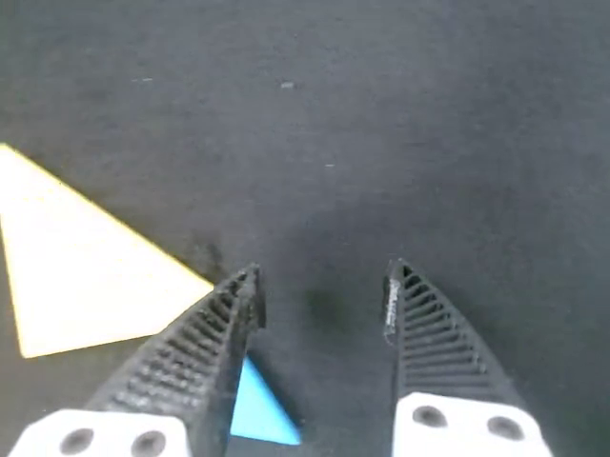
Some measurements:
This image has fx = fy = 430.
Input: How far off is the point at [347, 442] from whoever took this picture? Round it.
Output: Around 14 cm.
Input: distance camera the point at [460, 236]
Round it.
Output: Around 14 cm.
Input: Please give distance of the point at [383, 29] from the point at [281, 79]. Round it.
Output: Around 4 cm.
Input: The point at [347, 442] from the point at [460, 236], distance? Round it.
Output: Around 8 cm.
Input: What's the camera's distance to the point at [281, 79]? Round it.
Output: Around 15 cm.
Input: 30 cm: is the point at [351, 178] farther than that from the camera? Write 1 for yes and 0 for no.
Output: 0
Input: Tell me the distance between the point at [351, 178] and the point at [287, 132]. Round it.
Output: Around 3 cm.
